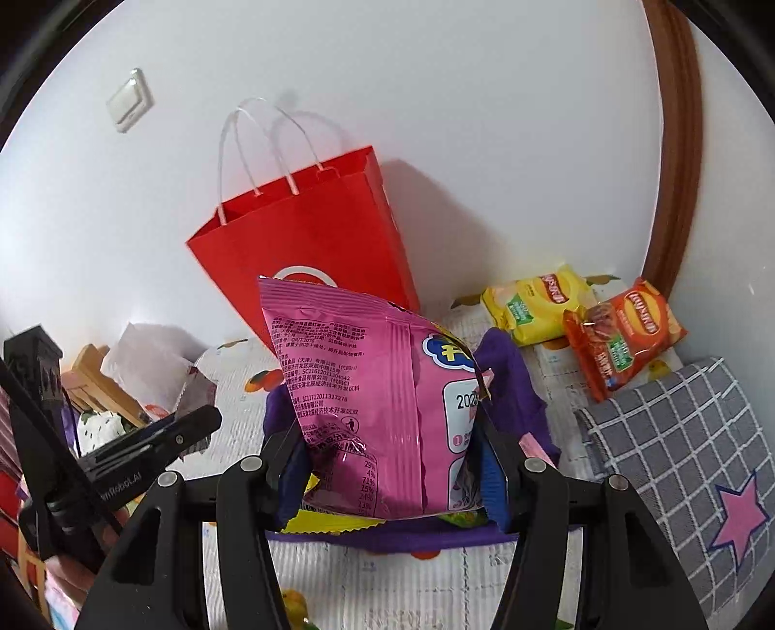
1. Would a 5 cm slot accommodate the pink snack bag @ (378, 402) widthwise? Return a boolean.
False
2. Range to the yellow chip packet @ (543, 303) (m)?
Approximately 0.371 m.
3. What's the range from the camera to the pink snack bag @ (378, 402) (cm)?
It's roughly 9.6 cm from the lens.
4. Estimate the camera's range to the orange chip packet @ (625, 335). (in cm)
That's 28.9 cm.
